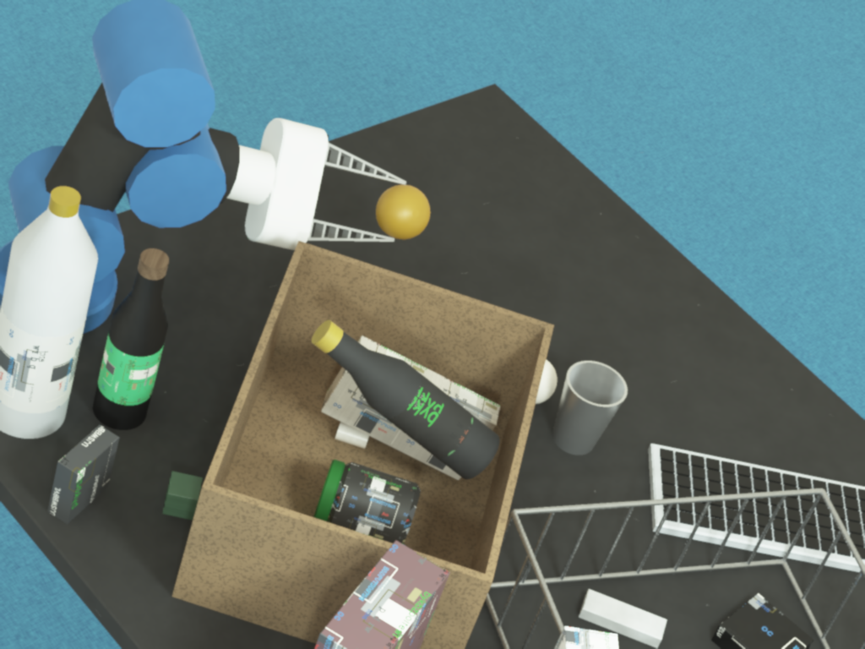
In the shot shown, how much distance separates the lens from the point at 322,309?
2.569 meters

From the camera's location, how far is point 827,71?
191.37 inches

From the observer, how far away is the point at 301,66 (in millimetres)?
4403

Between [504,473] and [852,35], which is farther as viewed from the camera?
[852,35]

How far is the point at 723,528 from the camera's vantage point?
8.481 ft

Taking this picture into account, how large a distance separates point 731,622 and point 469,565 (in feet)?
0.958

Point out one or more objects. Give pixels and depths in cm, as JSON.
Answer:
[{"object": "block", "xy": [622, 619], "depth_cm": 244.7}, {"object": "cup", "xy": [587, 406], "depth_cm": 256.8}]

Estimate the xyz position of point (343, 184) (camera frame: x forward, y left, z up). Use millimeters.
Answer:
(2882, 113, 178)

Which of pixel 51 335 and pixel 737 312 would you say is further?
pixel 737 312

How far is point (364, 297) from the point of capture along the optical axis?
2544 mm

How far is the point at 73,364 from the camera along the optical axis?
7.883 ft

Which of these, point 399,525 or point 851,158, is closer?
point 399,525

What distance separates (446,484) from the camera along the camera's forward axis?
2.544 metres

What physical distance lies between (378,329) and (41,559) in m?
1.014

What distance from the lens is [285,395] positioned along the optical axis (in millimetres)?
2582

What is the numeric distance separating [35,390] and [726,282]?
210.7cm

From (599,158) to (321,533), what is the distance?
90.79 inches

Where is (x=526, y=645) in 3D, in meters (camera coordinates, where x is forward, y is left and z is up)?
(2.345, -0.097, -0.332)
